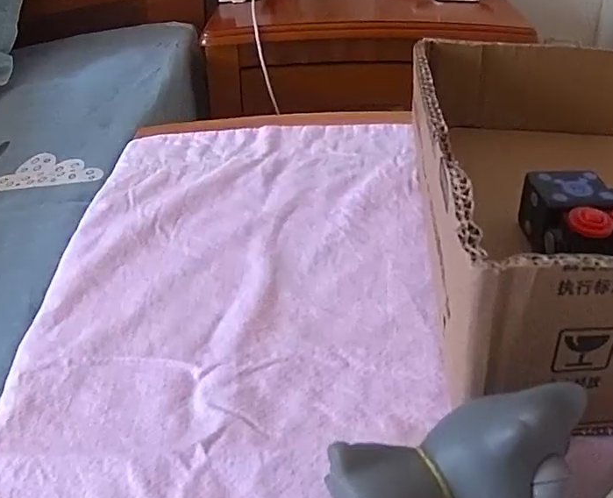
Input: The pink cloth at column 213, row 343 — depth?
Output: 27.2 cm
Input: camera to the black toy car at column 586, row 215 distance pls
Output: 25.1 cm
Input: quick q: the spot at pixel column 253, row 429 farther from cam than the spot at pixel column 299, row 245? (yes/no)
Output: no
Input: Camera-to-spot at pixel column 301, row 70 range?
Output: 92.7 cm
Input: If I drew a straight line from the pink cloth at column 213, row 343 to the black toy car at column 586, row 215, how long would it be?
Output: 16.4 cm
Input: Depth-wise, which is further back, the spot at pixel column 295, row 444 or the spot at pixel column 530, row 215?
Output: the spot at pixel column 530, row 215
